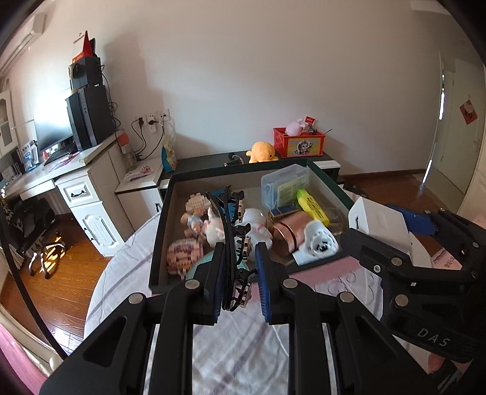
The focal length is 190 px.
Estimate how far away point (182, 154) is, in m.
1.324
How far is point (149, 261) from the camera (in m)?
0.247
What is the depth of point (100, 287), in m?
0.201
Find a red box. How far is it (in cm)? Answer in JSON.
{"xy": [299, 142], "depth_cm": 119.1}
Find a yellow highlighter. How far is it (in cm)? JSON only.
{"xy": [313, 205], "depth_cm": 26.9}
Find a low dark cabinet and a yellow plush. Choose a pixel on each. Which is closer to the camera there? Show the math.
Low dark cabinet: pixel (210, 160), depth ≈ 126.4 cm
Yellow plush: pixel (261, 151), depth ≈ 111.3 cm
Depths: 111.3 < 126.4
Closer to the camera: yellow plush
